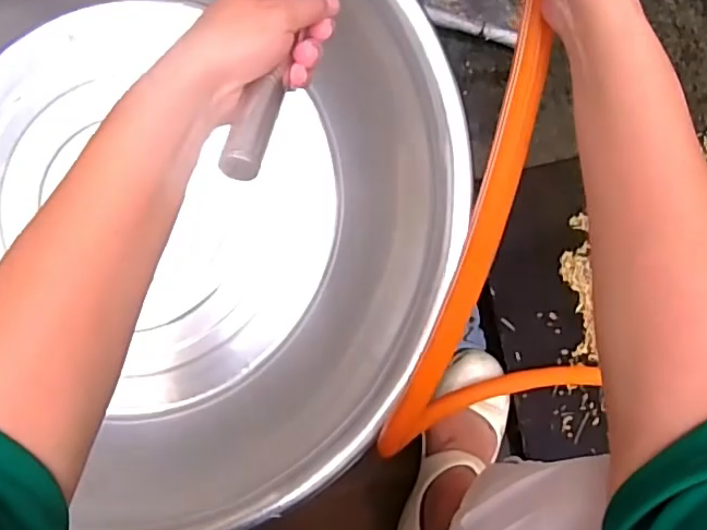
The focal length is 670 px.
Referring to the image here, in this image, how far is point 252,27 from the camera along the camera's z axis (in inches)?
13.06

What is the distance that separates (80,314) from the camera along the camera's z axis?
0.269 metres

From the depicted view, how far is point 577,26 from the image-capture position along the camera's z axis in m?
0.315

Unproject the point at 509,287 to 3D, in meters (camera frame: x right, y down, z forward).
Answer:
(0.173, 0.022, 0.730)

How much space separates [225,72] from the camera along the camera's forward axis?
33.1 cm

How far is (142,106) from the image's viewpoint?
0.307m

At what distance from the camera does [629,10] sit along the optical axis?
295mm

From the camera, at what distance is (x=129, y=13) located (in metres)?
0.704

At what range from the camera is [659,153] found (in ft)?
0.929

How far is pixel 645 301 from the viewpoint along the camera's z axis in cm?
28.2

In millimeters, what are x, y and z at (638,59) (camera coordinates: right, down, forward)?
(136, -101, 291)
